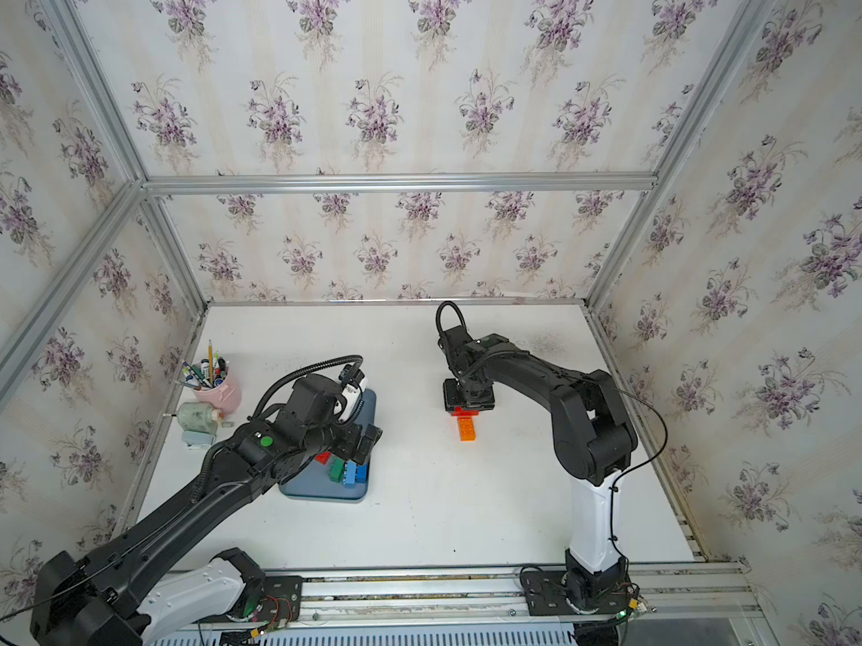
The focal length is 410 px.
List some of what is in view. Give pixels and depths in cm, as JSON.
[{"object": "aluminium base rail", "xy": [445, 613], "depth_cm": 73.8}]
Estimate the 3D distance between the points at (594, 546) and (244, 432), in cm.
53.8
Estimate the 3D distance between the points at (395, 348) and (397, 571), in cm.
54.7
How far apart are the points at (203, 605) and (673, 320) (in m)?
1.091
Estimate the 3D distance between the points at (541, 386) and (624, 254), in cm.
74.2
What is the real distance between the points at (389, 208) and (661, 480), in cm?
90.1
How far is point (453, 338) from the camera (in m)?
0.827
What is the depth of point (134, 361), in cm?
96.9
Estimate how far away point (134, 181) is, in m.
0.932
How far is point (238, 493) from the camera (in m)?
0.490
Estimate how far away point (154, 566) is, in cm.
42.4
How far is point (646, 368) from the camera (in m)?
1.065
